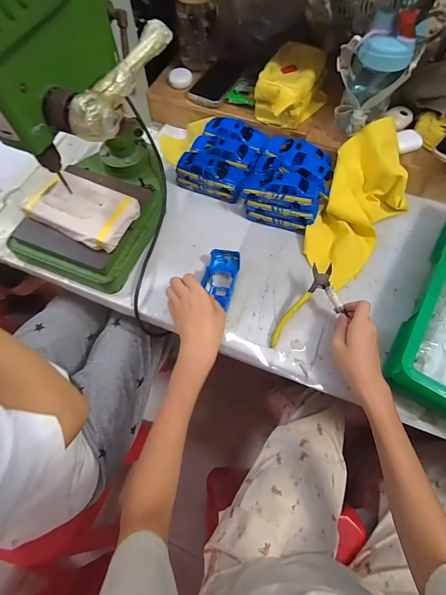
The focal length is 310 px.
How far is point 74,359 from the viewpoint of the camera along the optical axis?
658 mm

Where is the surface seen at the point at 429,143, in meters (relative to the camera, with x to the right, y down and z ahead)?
(0.368, -0.275, 0.559)

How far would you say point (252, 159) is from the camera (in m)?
0.610

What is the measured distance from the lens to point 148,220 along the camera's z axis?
0.560 metres

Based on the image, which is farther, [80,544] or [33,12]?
[80,544]

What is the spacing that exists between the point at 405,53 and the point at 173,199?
435 mm

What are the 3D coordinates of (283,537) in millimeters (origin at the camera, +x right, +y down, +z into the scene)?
(100, 396, 519)

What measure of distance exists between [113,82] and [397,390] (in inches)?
22.05

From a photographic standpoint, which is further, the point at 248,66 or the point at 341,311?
the point at 248,66

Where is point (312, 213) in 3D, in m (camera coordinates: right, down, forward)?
(0.157, -0.147, 0.549)

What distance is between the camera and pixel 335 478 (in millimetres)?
610

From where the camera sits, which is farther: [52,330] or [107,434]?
[52,330]

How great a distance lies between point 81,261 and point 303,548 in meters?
0.601

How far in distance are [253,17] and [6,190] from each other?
0.593 m

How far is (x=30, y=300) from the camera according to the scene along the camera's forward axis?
54.30 inches

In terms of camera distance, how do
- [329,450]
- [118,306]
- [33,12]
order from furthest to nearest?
[329,450] → [118,306] → [33,12]

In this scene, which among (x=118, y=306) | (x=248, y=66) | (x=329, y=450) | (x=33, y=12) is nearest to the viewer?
(x=33, y=12)

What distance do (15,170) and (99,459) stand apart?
1.974 ft

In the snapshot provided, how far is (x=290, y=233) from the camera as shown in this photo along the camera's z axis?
0.579m

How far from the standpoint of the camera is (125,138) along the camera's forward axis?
0.568m

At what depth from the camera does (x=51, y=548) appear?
641 millimetres

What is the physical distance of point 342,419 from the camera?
66.5 centimetres

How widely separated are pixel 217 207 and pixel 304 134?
0.722 ft
